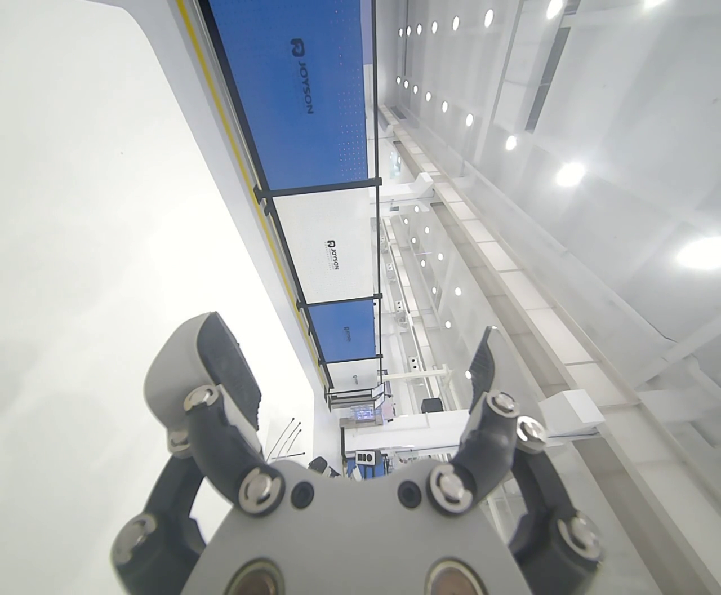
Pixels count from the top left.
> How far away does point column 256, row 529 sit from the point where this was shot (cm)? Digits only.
5
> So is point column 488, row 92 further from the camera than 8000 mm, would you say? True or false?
false
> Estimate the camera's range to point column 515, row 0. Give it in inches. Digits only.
116
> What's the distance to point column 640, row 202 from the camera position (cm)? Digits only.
213
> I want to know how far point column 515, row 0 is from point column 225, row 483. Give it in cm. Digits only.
498
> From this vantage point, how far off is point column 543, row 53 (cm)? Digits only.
272
